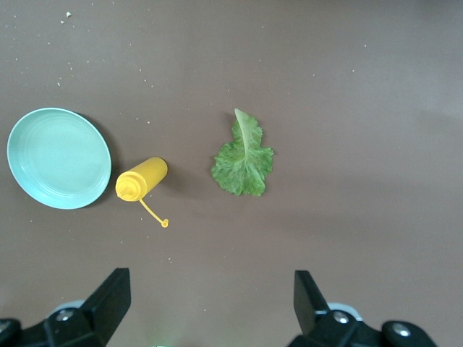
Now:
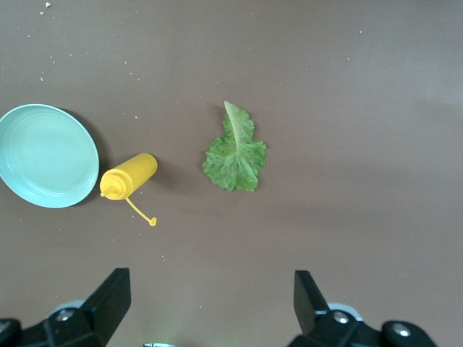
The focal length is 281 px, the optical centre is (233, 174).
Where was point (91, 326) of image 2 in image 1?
on the gripper
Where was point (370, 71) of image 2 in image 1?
[374, 83]
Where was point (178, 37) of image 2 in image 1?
[191, 47]
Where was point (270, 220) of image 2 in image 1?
[276, 224]
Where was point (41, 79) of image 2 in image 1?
[58, 84]
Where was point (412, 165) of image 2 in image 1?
[413, 173]
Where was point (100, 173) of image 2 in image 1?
[113, 175]
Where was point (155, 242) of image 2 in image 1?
[163, 245]
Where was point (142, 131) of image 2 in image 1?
[154, 136]
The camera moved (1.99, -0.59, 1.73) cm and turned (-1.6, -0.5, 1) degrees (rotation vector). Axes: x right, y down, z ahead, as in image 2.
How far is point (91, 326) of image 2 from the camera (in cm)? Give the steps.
Match in image 1: it moves with the camera, so can't triangulate
Depth: about 11.1 cm
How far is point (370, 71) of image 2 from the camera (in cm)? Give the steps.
Match in image 1: (374, 83)
Lens distortion: small
With the camera's turn undone = (374, 83) rotated by (1.6, 0.5, -1) degrees = (377, 71)
Parallax in x = 377 - 370 = 7 px, too small to triangulate
Depth: about 49.2 cm
